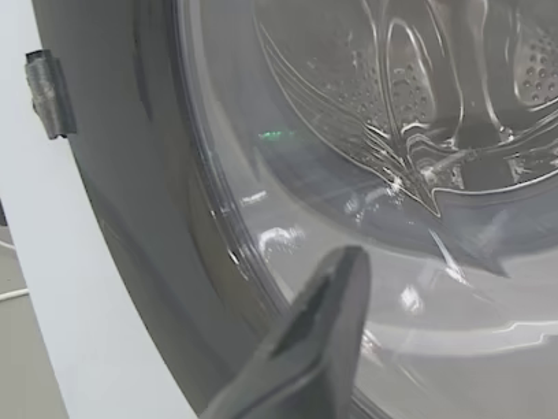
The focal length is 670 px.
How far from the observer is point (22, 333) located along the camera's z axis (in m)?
1.01

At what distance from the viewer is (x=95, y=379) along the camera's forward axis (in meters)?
0.57

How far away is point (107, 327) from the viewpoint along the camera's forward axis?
1.792 ft

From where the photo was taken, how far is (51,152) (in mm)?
477
